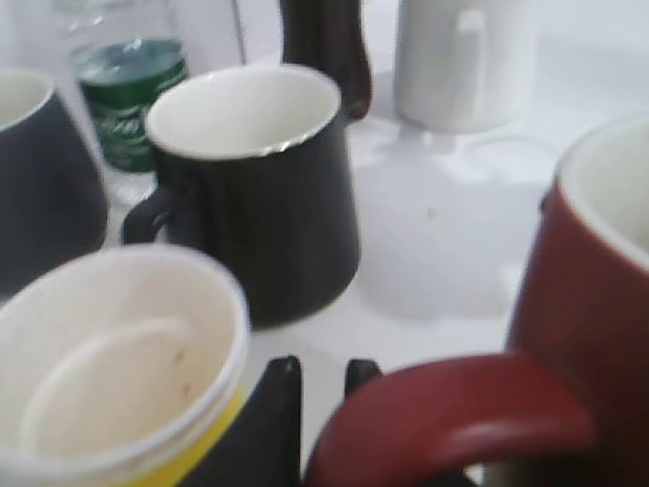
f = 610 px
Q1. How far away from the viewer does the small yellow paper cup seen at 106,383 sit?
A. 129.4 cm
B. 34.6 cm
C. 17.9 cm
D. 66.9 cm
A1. C. 17.9 cm

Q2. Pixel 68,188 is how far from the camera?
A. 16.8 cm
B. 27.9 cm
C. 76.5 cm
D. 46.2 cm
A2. B. 27.9 cm

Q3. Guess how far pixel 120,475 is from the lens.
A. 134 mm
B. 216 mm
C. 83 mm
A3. A. 134 mm

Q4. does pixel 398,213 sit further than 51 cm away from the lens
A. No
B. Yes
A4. A. No

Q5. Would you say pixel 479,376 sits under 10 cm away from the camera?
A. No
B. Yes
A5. B. Yes

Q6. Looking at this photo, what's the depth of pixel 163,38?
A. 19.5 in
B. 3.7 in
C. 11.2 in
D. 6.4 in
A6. C. 11.2 in

